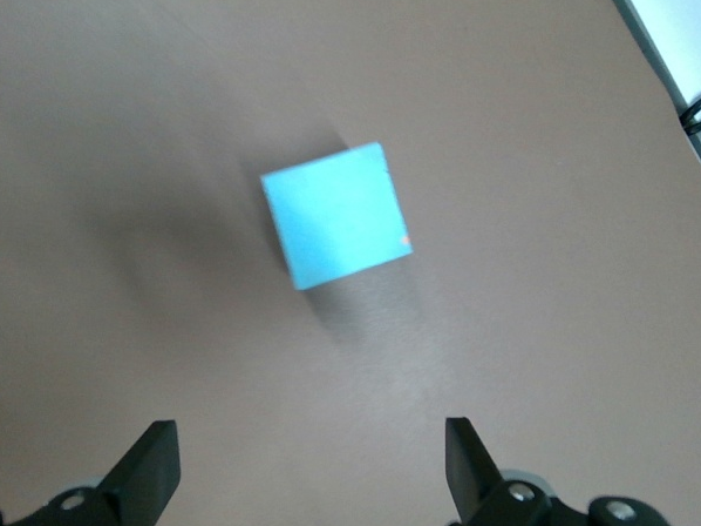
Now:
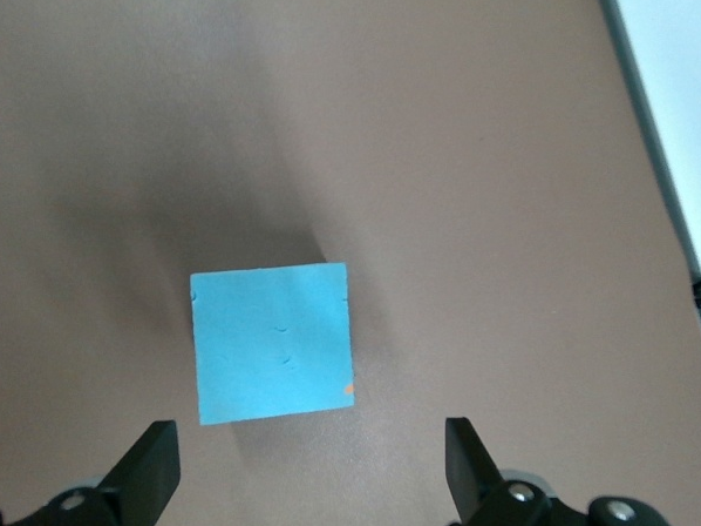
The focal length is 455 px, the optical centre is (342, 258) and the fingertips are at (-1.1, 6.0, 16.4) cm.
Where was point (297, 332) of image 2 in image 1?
[355, 204]
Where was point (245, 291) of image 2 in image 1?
[306, 181]
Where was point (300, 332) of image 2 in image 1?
[357, 204]
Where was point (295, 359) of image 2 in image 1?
[358, 225]
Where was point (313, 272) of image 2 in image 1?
[356, 155]
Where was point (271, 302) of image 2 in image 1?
[328, 185]
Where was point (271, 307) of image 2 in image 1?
[329, 189]
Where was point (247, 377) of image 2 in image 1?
[325, 246]
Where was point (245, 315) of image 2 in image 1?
[311, 198]
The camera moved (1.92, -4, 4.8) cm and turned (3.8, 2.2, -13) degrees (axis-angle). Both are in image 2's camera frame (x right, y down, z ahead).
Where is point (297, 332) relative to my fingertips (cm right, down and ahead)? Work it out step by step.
Match in image 1: (355, 204)
Lens distortion: small
With the camera's turn undone = (355, 204) rotated by (-3.8, -2.2, 13) degrees = (346, 236)
Shift in y = 236 - 332 = -96 px
Pixels from centre = 236 - 258 = -22 px
Depth = (focal length × move down - pixels from centre × move ahead) / shift = (455 × (-4) - (-22) × 4.8) / (-96) = (-1820 - (-105.6)) / (-96) = -1714.4 / (-96) = 17.9 cm
Right of the camera = (x - centre x) × depth / focal length = (297 - 342) × 17.9 / 455 = -1.8 cm
Down from the camera = (y - centre y) × depth / focal length = (332 - 258) × 17.9 / 455 = 2.9 cm
Offset = (right, down, depth) - fingertips = (-1.8, 2.9, 17.9) - (-1.1, 6.0, 16.4) = (-0.7, -3.1, 1.5) cm
Would closing now pinch that exact spot? no
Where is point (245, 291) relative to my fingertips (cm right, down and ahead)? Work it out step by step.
Match in image 1: (306, 181)
Lens distortion: small
With the camera's turn undone = (306, 181) rotated by (-3.8, -2.2, 13) degrees = (304, 203)
Shift in y = 203 - 291 = -88 px
Pixels from centre = 203 - 258 = -55 px
Depth = (focal length × move down - pixels from centre × move ahead) / shift = (455 × (-4) - (-55) × 4.8) / (-88) = (-1820 - (-264)) / (-88) = -1556 / (-88) = 17.7 cm
Right of the camera = (x - centre x) × depth / focal length = (245 - 342) × 17.7 / 455 = -3.8 cm
Down from the camera = (y - centre y) × depth / focal length = (291 - 258) × 17.7 / 455 = 1.3 cm
Offset = (right, down, depth) - fingertips = (-3.8, 1.3, 17.7) - (-1.1, 6.0, 16.4) = (-2.7, -4.7, 1.3) cm
Would closing now pinch that exact spot? no
